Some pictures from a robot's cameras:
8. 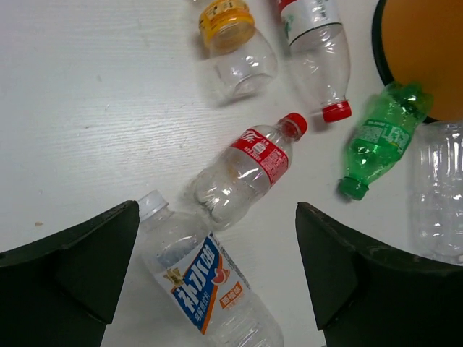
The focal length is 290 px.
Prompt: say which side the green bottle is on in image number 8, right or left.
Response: Right

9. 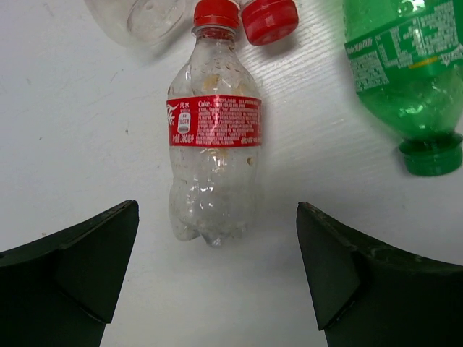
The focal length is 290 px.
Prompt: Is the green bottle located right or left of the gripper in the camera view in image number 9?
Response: Right

